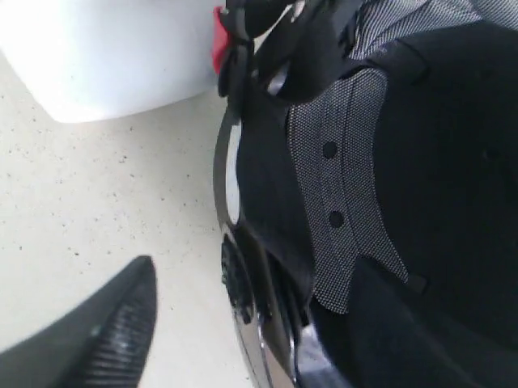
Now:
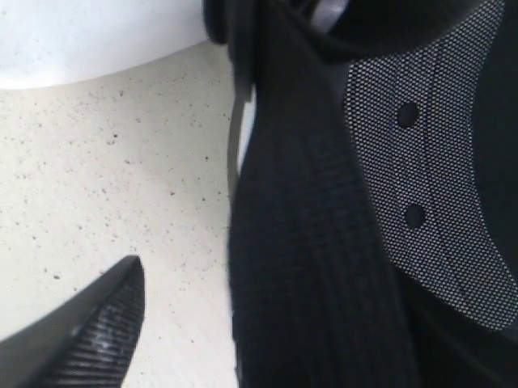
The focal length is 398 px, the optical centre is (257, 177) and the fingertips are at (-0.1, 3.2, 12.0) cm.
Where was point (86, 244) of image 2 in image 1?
[99, 231]
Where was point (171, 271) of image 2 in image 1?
[159, 254]
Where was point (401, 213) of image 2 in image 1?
[326, 217]
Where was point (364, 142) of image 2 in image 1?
[301, 166]
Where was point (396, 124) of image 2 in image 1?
[322, 156]
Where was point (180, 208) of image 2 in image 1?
[168, 209]
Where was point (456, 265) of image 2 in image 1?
[364, 254]
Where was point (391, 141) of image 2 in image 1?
[319, 166]
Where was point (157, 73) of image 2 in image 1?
[157, 116]
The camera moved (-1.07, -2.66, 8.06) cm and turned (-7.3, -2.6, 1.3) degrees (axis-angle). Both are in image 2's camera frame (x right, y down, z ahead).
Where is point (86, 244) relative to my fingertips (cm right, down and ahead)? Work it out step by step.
Match in image 1: (99, 231)
Lens distortion: small
Without the rotation = (99, 231) rotated by (7.3, 2.6, -1.3) degrees = (122, 183)
Disparity in y = 183 - 244 = -61 px
Pixels from centre = 183 - 177 = 6 px
Depth = (focal length · move down - pixels from centre · move ahead) / disparity = (398 · (-2.66) - 6 · 8.06) / (-61) = (-1058.68 - 48.36) / (-61) = -1107.04 / (-61) = 18.1 cm
Right of the camera = (x - centre x) · depth / focal length = (86 - 257) · 18.1 / 398 = -7.8 cm
Down from the camera = (y - centre y) · depth / focal length = (244 - 177) · 18.1 / 398 = 3.0 cm
Offset = (right, down, depth) - fingertips = (-7.8, 3.0, 18.1) - (-0.1, 3.2, 12.0) = (-7.7, -0.2, 6.1) cm
Between the fingers? no
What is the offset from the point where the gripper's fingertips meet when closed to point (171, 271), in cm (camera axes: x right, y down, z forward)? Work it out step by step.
Match in image 1: (159, 254)
Lens distortion: small
Without the rotation = (159, 254) rotated by (7.3, 2.6, -1.3) degrees = (181, 204)
Disparity in y = 204 - 271 = -67 px
Pixels from centre = 204 - 177 = 27 px
Depth = (focal length · move down - pixels from centre · move ahead) / disparity = (398 · (-2.66) - 27 · 8.06) / (-67) = (-1058.68 - 217.62) / (-67) = -1276.3 / (-67) = 19.0 cm
Right of the camera = (x - centre x) · depth / focal length = (171 - 257) · 19.0 / 398 = -4.1 cm
Down from the camera = (y - centre y) · depth / focal length = (271 - 177) · 19.0 / 398 = 4.5 cm
Offset = (right, down, depth) - fingertips = (-4.1, 4.5, 19.0) - (-0.1, 3.2, 12.0) = (-4.0, 1.3, 7.0) cm
Between the fingers? no
